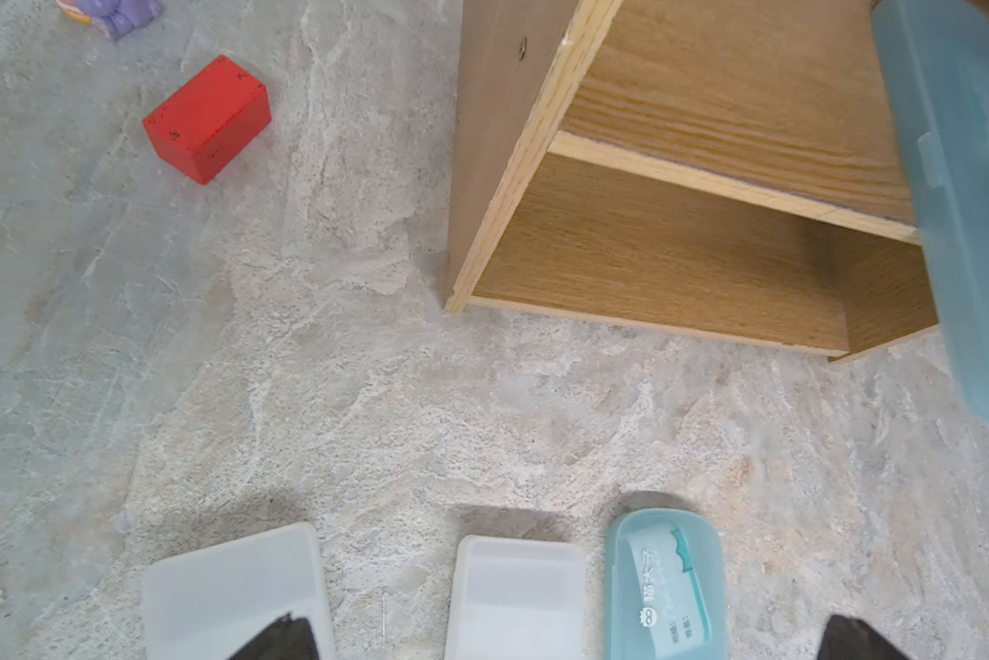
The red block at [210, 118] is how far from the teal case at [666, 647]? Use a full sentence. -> The red block at [210, 118] lies at a distance from the teal case at [666, 647] of about 0.362 m.
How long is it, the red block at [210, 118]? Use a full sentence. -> Taking its longest dimension, the red block at [210, 118] measures about 0.061 m.
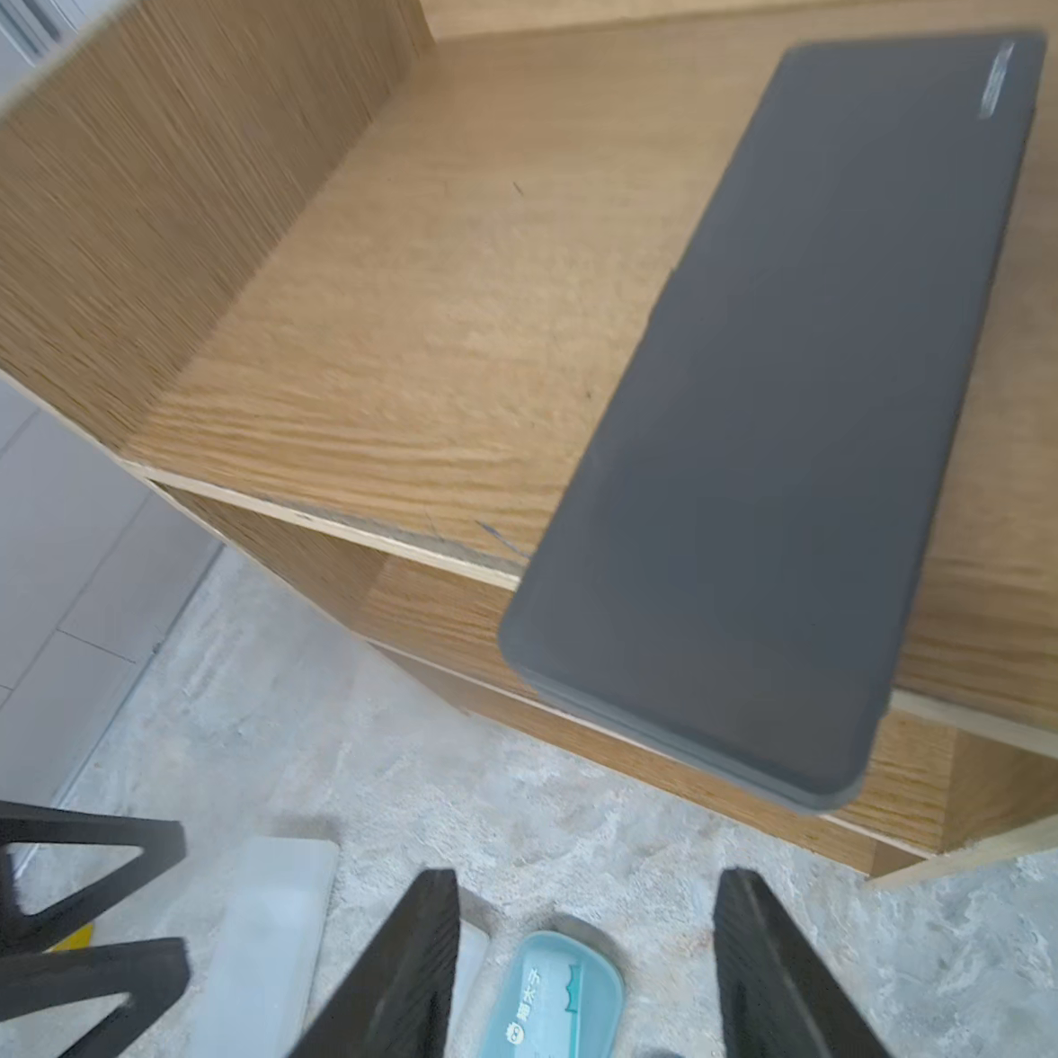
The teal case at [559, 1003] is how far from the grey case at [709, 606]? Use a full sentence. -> The teal case at [559, 1003] lies at a distance from the grey case at [709, 606] of about 0.373 m.
